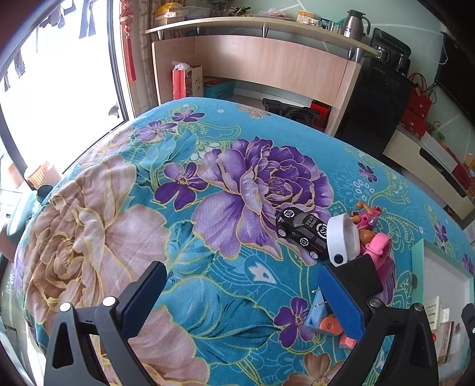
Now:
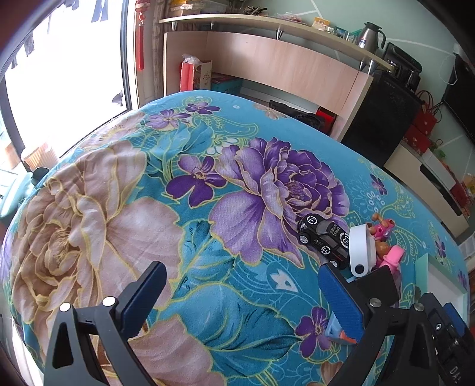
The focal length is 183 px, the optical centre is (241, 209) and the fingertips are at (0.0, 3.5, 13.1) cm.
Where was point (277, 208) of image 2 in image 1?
[256, 205]
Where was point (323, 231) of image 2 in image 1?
[299, 223]
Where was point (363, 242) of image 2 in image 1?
[341, 231]
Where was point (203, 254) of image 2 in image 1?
[186, 251]
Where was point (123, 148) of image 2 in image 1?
[116, 162]
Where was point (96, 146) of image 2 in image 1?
[92, 162]
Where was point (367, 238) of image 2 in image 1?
[347, 227]
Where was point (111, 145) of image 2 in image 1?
[105, 160]
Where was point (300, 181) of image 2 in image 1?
[281, 177]
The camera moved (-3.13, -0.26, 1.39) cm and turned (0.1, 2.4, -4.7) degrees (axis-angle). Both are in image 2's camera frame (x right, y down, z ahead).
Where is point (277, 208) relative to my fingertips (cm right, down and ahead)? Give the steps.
Same point in image 1: (256, 205)
Lens distortion: small
Without the rotation = (256, 205) rotated by (-0.1, -2.4, 4.7) degrees = (249, 206)
Shift in x = 249 - 277 = -28 px
Pixels from centre = 249 - 241 = 8 px
Depth = (focal length * move right - pixels from centre * move ahead) / shift = (183 * (-3.13) - 8 * 1.39) / (-28) = (-572.79 - 11.12) / (-28) = -583.91 / (-28) = 20.9 cm
Right of the camera = (x - centre x) * depth / focal length = (277 - 241) * 20.9 / 183 = 4.1 cm
Down from the camera = (y - centre y) * depth / focal length = (208 - 209) * 20.9 / 183 = -0.1 cm
Offset = (right, down, depth) - fingertips = (4.1, -0.1, 20.9) - (0.0, 3.5, 13.1) = (4.1, -3.6, 7.8) cm
Between the fingers? no
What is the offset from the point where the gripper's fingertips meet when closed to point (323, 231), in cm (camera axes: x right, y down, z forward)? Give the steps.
Same point in image 1: (299, 223)
Lens distortion: too large to triangulate
Estimated depth ~ 16.8 cm
Right of the camera ~ 8.2 cm
Down from the camera ~ 2.2 cm
Offset = (right, down, depth) - fingertips = (8.2, 2.2, 16.8) - (0.0, 3.5, 13.1) = (8.2, -1.3, 3.7) cm
Between the fingers? no
